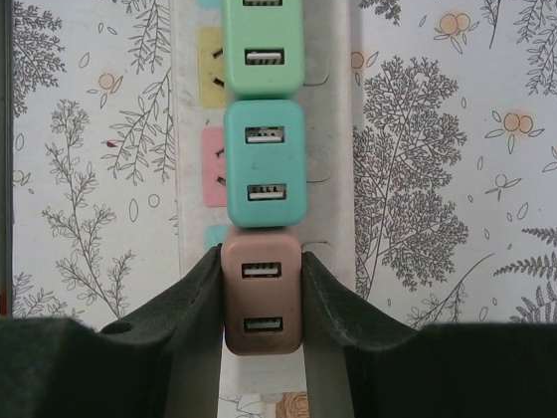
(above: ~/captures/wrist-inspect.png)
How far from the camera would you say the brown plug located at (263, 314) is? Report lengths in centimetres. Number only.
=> 12.5
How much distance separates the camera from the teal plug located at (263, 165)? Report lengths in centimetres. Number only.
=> 12.3
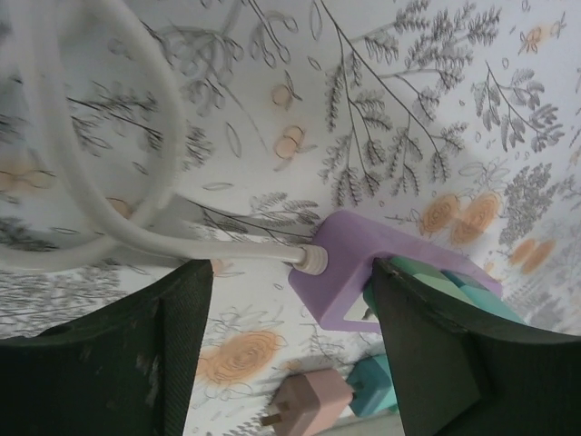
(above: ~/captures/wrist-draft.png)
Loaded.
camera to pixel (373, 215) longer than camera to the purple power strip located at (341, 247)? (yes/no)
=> Yes
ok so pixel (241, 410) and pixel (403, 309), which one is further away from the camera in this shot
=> pixel (241, 410)
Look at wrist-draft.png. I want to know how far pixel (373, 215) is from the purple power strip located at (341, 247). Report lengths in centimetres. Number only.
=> 3.7
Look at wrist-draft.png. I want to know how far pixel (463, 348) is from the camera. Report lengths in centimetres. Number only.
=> 7.0
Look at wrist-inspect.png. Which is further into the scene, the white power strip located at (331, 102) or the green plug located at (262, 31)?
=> white power strip
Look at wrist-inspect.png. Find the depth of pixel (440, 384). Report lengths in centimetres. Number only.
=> 3.4
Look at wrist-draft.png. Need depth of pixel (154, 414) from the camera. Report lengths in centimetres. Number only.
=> 8.8
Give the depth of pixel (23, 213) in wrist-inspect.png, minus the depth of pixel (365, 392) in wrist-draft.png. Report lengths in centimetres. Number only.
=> -7.8
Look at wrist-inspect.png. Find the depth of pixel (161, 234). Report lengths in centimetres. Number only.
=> 19.6
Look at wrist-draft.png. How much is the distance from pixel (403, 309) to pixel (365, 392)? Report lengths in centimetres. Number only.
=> 19.3
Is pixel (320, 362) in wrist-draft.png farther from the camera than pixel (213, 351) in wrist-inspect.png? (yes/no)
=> Yes
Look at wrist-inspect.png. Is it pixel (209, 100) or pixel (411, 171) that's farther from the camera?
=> pixel (411, 171)
